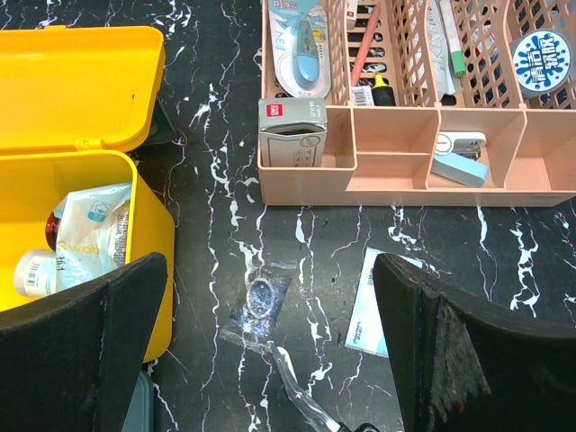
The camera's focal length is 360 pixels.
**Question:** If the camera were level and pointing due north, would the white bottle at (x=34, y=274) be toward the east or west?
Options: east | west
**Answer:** west

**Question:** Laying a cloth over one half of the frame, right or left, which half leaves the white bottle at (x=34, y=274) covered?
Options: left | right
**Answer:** left

